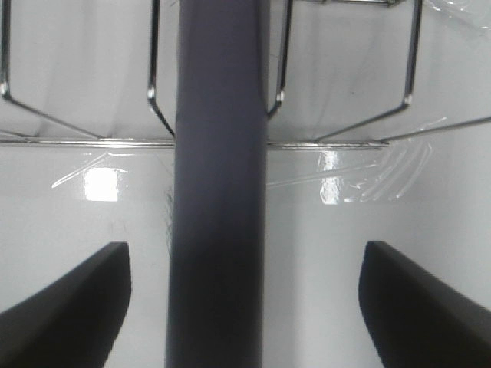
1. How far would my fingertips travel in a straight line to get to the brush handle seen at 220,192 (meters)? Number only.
0.032
